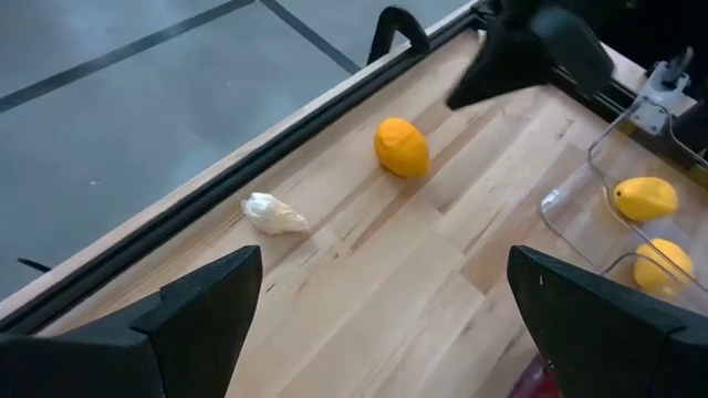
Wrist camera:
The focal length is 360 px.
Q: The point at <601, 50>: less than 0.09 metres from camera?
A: no
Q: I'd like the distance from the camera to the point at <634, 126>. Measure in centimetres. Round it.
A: roughly 53 centimetres
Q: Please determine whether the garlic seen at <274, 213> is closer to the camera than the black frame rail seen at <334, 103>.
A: yes
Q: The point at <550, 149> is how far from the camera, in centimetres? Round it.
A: roughly 50 centimetres
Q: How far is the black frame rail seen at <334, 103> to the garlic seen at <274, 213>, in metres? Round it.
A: roughly 0.18 metres
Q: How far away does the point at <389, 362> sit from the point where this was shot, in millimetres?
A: roughly 339 millimetres
